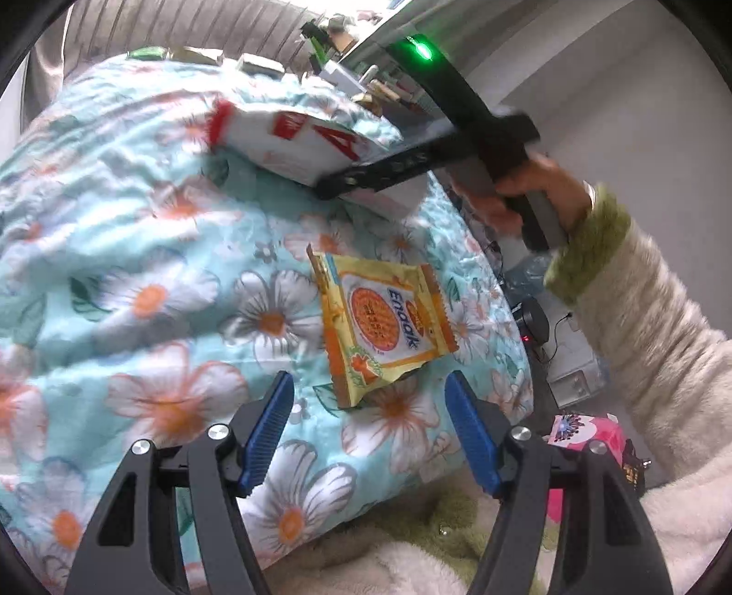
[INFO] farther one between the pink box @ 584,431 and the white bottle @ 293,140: pink box
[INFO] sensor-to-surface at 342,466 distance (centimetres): 12
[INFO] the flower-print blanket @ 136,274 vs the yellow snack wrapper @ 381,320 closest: flower-print blanket
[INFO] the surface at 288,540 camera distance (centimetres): 9
